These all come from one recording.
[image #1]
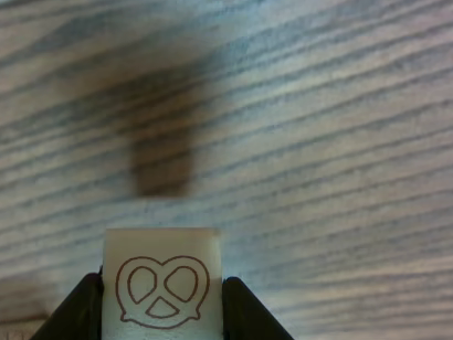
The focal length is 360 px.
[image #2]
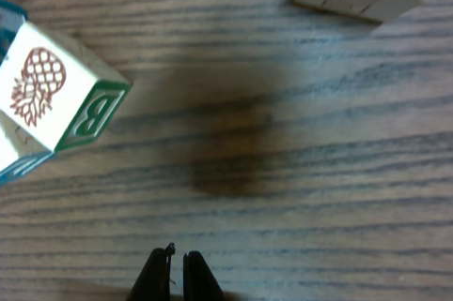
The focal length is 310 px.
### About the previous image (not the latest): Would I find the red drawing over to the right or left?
left

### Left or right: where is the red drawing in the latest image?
left

